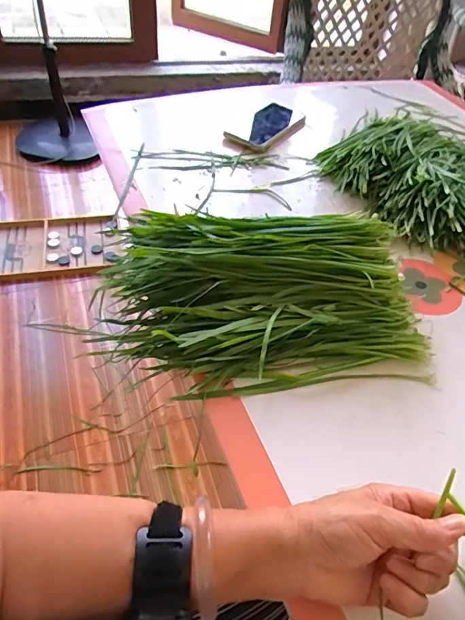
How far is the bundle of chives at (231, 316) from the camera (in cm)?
45.7
